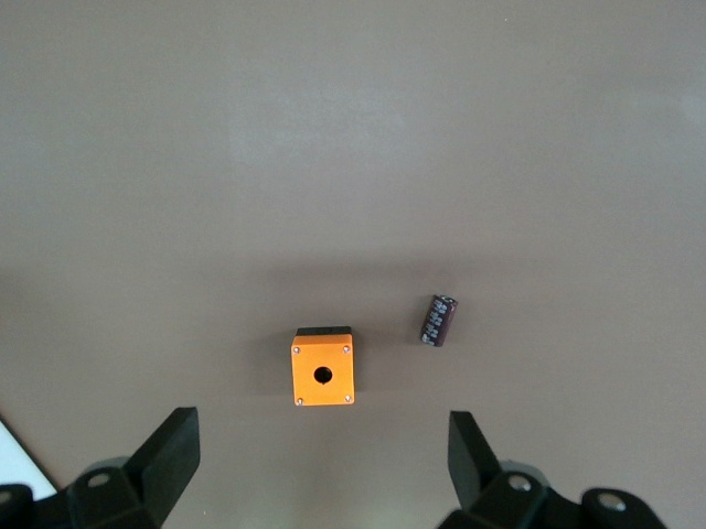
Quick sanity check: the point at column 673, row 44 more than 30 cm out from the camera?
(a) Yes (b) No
a

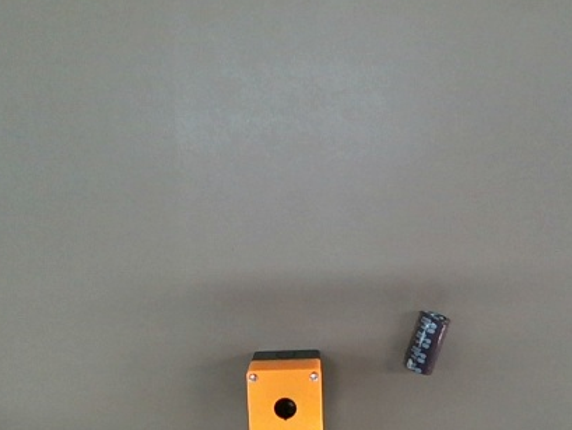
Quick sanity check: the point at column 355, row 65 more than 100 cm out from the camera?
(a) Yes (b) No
b

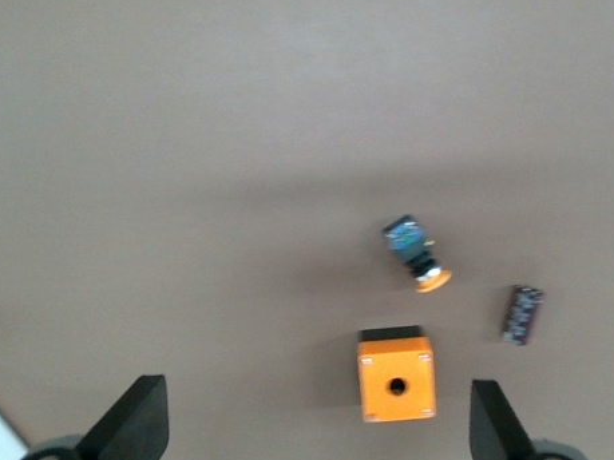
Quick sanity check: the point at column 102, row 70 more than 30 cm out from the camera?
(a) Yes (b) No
a

